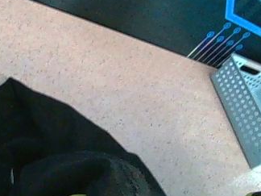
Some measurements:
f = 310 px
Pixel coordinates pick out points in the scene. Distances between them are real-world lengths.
Point x=99, y=98 lies at a distance from point x=7, y=69 of about 6.7 inches.
The distance from the camera to point x=153, y=70 is 28.7 inches.
Point x=7, y=69 has a depth from the camera of 18.8 inches.
Between point x=118, y=141 and point x=260, y=72, the one closer to the camera is point x=118, y=141.
Of the pair point x=8, y=126 and point x=153, y=83, the one farther out is point x=153, y=83.
Point x=99, y=98 has a depth from the camera of 22.4 inches.
The real-world distance between point x=260, y=72 and point x=153, y=70 is approximately 13.8 inches.
